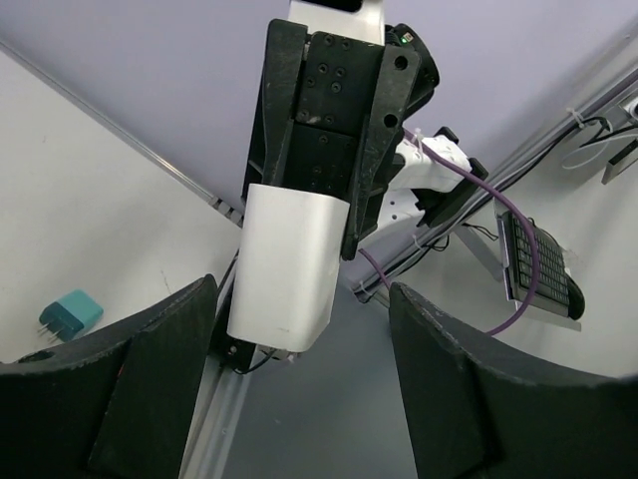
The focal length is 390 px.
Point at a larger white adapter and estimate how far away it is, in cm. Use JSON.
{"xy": [293, 229], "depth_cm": 15.2}
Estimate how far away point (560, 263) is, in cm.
81.6
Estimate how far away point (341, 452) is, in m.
0.559
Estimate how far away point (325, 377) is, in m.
0.643
